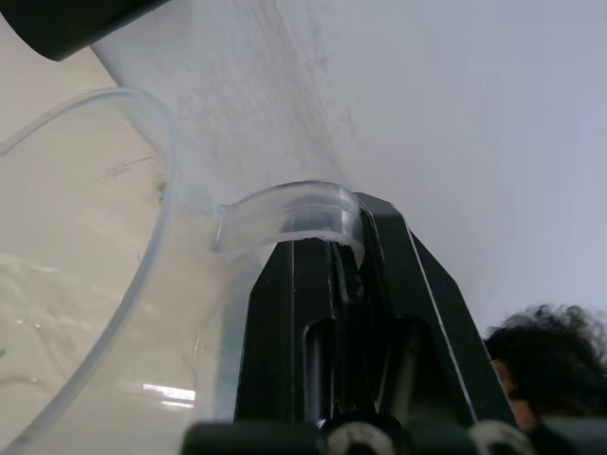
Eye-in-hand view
Does the gap between the lens and the spot at pixel [329, 278] exceed 0.03 m? Reply YES or NO.

YES

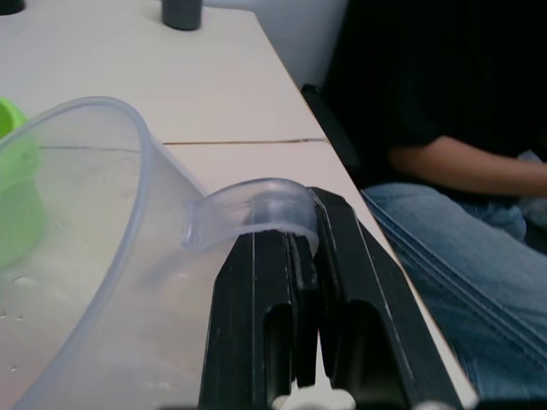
Does the gap between the lens and the spot at pixel [350, 245] exceed 0.03 m? Reply YES or NO.

YES

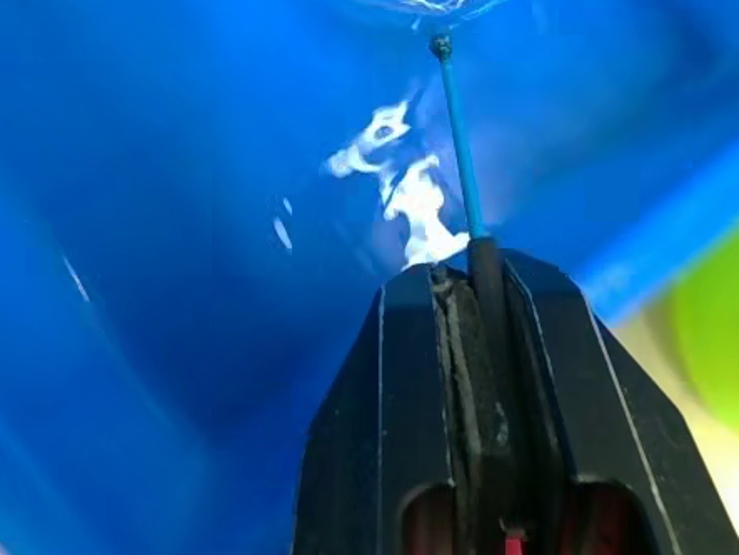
Does the gap between the lens and the spot at pixel [242, 260] exceed 0.074 m? Reply YES or NO.

YES

